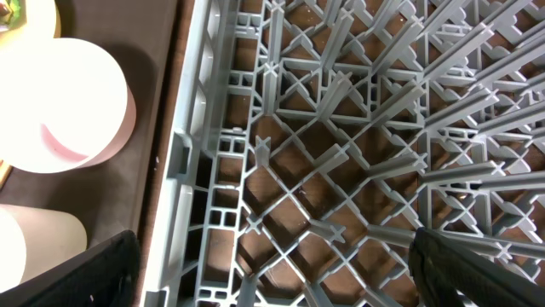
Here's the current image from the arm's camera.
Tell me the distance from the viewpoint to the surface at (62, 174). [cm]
It's 26.4 centimetres away.
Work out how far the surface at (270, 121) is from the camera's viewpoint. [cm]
About 27.4 centimetres.
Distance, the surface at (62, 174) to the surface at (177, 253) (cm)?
I'd say 16.6 centimetres.
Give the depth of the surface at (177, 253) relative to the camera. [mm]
185 millimetres or so.
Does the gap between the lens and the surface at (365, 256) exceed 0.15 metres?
Yes.
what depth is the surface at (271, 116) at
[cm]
Approximately 27.1 centimetres.
